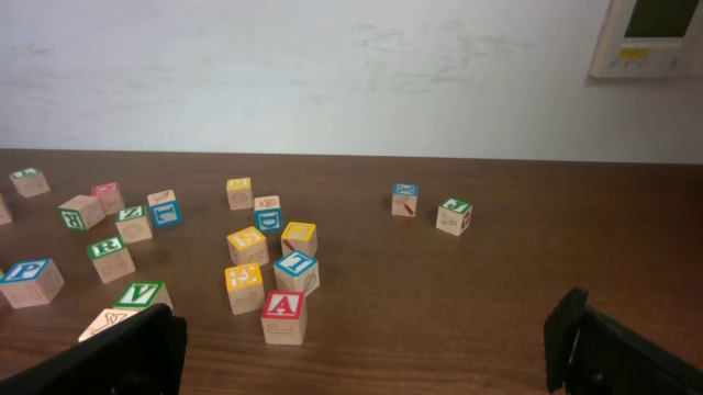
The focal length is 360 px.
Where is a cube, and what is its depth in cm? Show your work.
Position in the image: (33, 280)
Endpoints: (28, 262), (34, 305)
Size in pixels = sqrt((34 - 28)**2 + (305 - 262)**2) = 43 px
True size ~ 4.1 cm
Distance = focal length * true size / size in pixels = 360 * 4.1 / 43 = 34.3 cm
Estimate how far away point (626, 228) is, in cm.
43.6
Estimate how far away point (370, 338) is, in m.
0.297
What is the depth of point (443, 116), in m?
0.592
